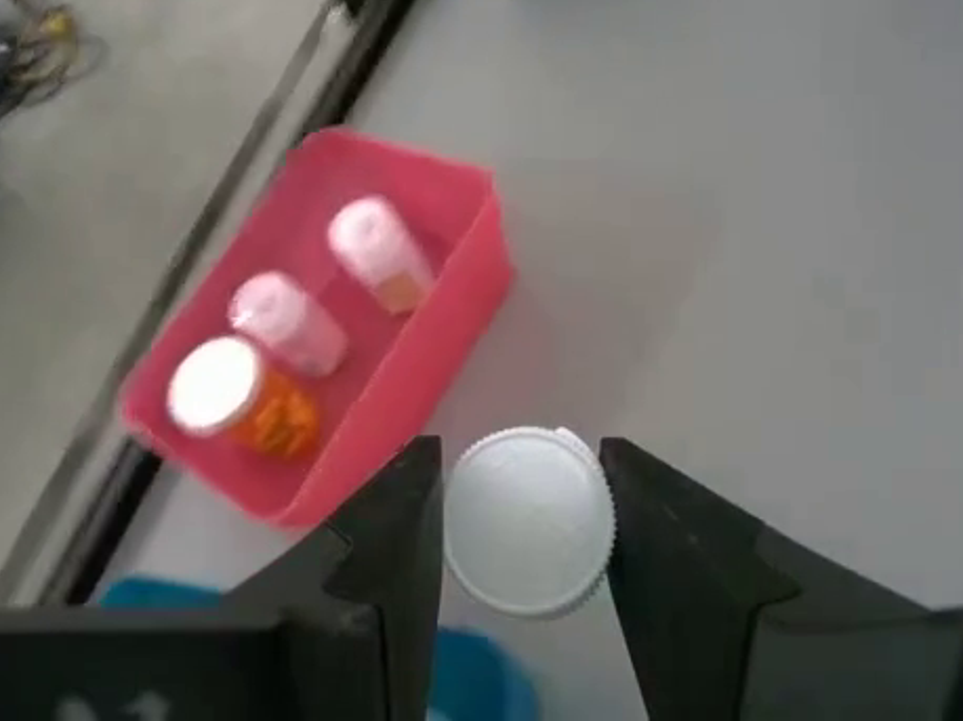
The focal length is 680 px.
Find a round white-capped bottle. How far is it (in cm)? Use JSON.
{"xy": [526, 520], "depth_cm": 9.5}
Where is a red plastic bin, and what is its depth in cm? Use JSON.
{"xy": [421, 364], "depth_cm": 31.0}
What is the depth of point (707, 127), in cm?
36.0
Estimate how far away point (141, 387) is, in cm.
33.2
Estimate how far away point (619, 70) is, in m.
0.397
